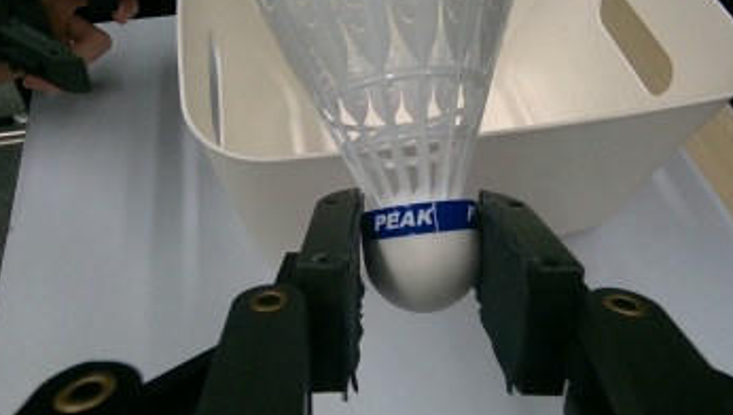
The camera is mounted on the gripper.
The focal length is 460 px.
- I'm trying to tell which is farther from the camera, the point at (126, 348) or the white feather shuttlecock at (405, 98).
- the point at (126, 348)
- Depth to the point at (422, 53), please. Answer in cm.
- 8.4 cm
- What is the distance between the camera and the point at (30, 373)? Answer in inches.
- 10.5 in
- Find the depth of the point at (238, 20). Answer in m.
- 0.294 m
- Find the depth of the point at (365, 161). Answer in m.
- 0.090 m
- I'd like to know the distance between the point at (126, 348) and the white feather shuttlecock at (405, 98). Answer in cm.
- 26.3 cm
